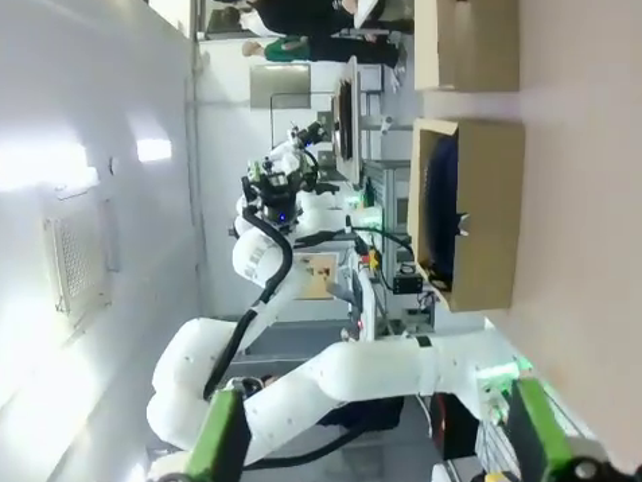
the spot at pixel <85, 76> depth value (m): 2.9
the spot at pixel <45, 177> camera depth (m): 2.5
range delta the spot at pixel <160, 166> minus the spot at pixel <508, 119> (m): 4.1
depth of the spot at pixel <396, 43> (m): 4.9
